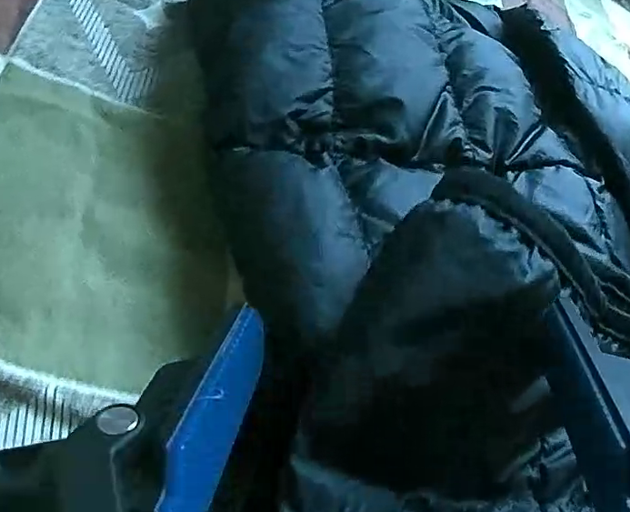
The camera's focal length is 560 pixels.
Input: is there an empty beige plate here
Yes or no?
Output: no
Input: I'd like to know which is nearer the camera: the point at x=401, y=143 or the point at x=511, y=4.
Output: point at x=401, y=143
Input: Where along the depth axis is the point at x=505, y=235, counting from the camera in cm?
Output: 12.4
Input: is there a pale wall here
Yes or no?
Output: no
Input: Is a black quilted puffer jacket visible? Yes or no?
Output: yes
